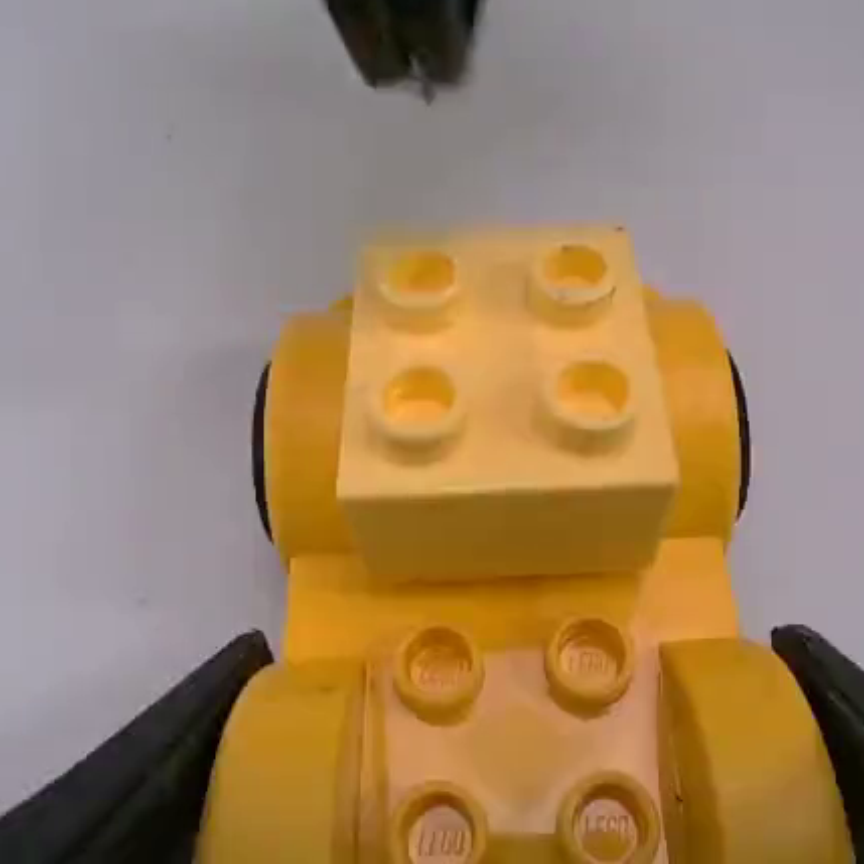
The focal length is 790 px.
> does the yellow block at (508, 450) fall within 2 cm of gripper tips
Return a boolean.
False
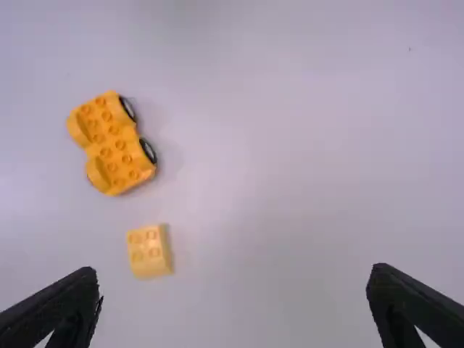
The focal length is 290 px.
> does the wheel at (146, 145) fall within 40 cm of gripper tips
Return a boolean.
True
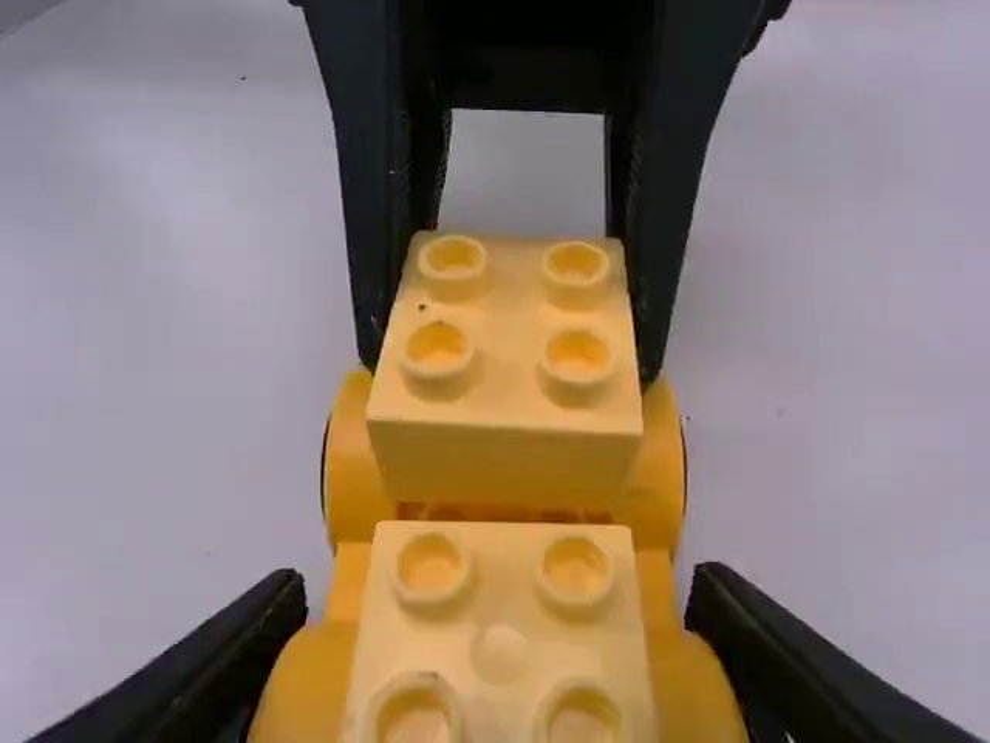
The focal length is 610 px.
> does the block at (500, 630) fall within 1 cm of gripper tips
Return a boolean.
False
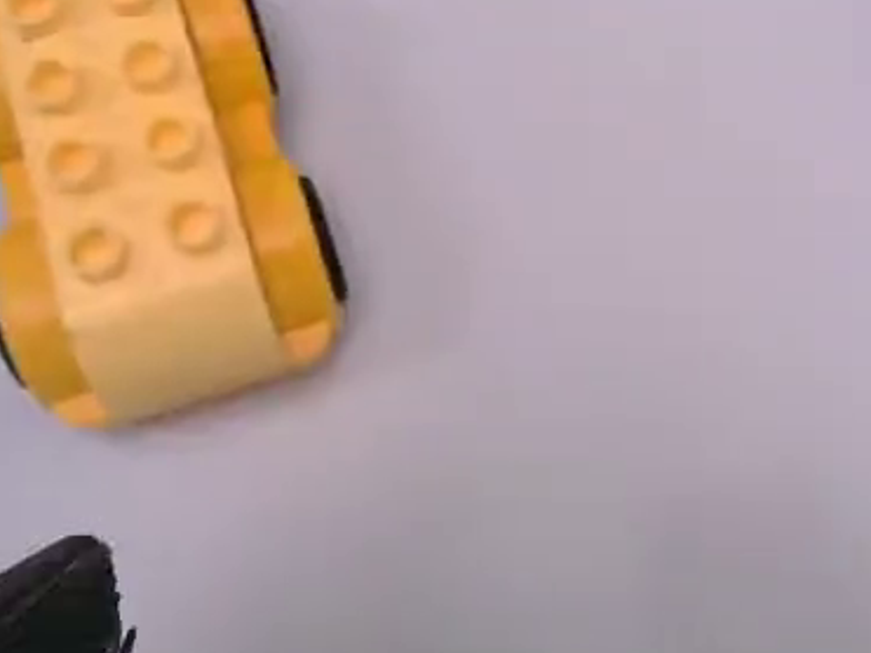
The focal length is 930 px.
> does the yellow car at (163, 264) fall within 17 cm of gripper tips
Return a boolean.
True
